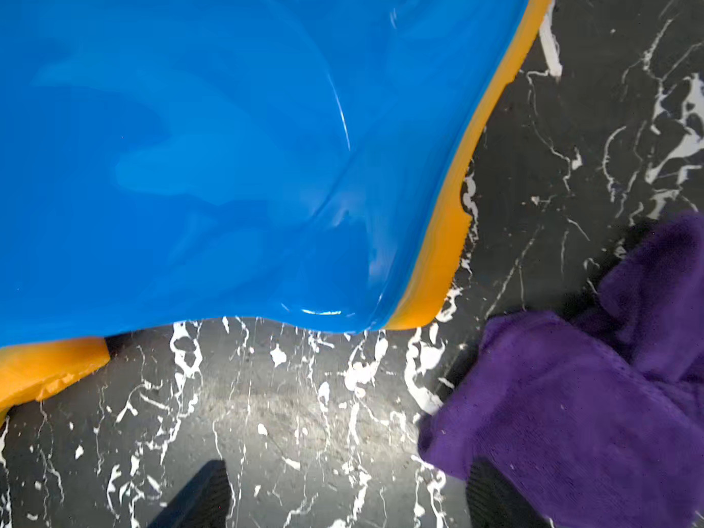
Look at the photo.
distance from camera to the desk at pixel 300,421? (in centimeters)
23.4cm.
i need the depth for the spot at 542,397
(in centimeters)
17.5cm.
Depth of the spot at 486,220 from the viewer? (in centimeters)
21.6cm.
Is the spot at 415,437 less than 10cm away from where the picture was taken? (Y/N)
N.
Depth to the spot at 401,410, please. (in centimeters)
22.3cm.
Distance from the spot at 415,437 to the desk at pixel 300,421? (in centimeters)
7.9cm.
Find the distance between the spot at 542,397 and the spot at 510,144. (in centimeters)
13.8cm.
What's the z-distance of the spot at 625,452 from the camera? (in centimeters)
15.1cm.
